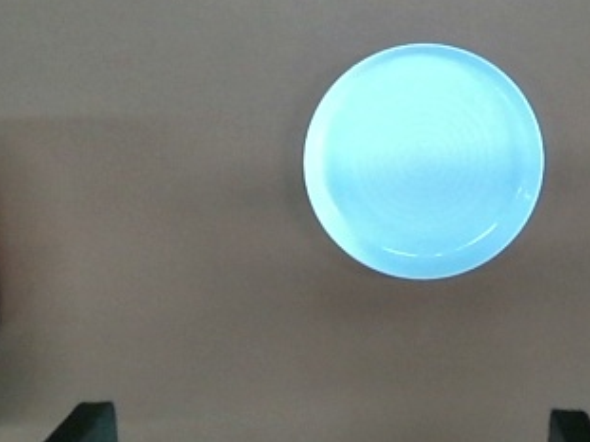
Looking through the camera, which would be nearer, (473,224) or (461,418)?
(473,224)

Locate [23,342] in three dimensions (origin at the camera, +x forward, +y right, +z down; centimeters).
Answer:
(65.7, -22.4, 10.0)

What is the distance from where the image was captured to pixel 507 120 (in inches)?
21.78

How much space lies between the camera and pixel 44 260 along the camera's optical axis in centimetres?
63.5

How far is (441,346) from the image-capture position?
611 mm

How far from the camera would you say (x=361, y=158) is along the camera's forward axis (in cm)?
57.6

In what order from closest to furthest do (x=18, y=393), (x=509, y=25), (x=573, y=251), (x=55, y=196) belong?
1. (x=509, y=25)
2. (x=573, y=251)
3. (x=55, y=196)
4. (x=18, y=393)

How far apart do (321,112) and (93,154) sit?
18.7cm

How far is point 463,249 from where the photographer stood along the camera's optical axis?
0.584m

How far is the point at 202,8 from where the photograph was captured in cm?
56.6

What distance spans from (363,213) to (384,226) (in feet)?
0.066

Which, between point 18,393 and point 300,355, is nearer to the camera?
point 300,355

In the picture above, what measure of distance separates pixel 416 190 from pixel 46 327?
1.080ft

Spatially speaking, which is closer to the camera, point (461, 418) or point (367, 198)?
point (367, 198)

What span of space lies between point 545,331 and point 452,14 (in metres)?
0.270

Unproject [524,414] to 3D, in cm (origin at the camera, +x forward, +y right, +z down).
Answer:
(61.7, 19.5, 16.4)

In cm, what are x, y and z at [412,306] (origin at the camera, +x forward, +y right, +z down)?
(60.6, 9.8, 7.0)

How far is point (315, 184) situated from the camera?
57.8 centimetres

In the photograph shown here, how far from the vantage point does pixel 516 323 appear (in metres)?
0.598

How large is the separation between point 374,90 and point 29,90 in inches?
10.72

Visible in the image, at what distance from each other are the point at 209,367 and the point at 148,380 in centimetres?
5.4

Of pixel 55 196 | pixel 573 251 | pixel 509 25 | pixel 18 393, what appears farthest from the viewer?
pixel 18 393

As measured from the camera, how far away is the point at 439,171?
1.879ft
